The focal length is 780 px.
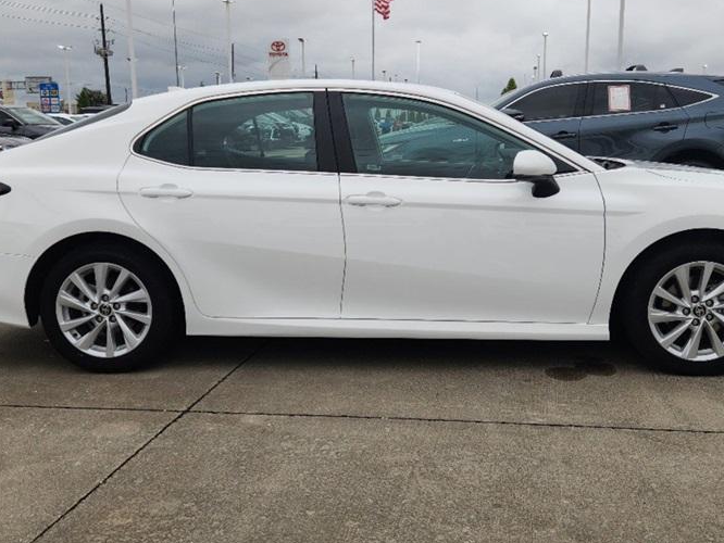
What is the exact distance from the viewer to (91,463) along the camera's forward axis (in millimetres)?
3133

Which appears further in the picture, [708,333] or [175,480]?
[708,333]

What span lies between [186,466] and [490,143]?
7.04ft

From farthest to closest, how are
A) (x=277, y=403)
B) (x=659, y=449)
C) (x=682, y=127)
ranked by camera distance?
(x=682, y=127)
(x=277, y=403)
(x=659, y=449)

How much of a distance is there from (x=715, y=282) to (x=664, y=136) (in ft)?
13.5

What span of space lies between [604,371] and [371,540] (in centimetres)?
202

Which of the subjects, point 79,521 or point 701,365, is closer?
point 79,521

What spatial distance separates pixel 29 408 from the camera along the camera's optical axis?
12.2 ft

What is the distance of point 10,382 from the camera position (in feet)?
13.5

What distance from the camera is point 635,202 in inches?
153

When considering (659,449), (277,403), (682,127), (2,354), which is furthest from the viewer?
(682,127)

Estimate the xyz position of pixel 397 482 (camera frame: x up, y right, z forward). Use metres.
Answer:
(-0.78, 0.13, 2.92)

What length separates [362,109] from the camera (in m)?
4.08

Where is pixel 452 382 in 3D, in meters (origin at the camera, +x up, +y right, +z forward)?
(-0.56, 0.46, 3.98)

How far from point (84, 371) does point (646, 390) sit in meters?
2.91

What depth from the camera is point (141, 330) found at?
13.5 ft

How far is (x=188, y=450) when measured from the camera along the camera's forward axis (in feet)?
10.6

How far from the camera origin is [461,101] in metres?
4.08

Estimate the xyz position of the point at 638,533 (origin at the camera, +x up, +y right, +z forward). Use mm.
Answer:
(-853, 901, 2557)

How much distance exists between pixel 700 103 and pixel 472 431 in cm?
570

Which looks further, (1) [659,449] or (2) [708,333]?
(2) [708,333]

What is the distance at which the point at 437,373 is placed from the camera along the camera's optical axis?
4132mm

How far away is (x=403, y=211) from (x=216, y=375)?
131cm
